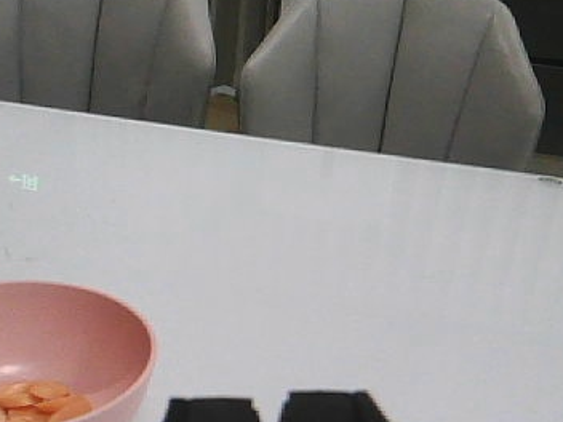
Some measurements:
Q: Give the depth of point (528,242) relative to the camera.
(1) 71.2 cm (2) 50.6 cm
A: 1
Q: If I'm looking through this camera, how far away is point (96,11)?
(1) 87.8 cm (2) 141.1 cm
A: 2
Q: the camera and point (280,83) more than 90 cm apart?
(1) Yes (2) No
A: 1
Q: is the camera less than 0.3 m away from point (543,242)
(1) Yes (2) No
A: 2
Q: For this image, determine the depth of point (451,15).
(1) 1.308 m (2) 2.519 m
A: 1
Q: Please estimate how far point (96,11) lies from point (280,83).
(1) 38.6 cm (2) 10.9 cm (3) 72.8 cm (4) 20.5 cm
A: 1
